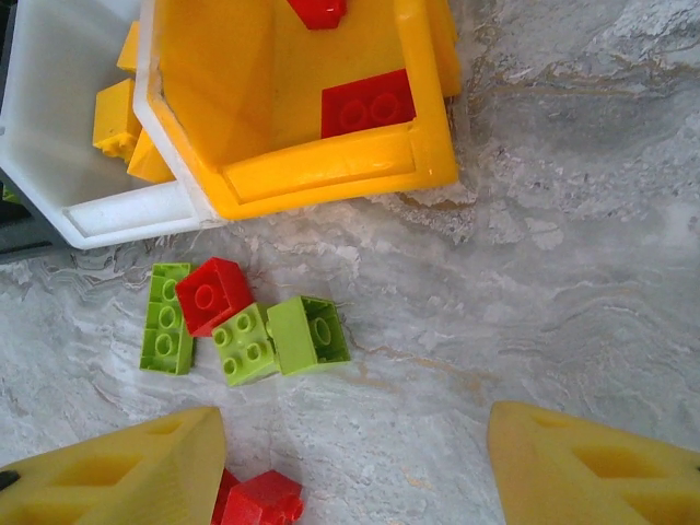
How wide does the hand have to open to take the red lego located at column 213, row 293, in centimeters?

3.8 cm

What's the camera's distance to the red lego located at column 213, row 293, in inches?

8.8 in or so.

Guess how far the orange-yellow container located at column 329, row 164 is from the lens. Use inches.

It's 7.2 in away.

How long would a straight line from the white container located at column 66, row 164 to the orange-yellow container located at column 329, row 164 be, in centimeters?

Just about 18.2 cm.

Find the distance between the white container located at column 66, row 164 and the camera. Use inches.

The depth is 10.2 in.

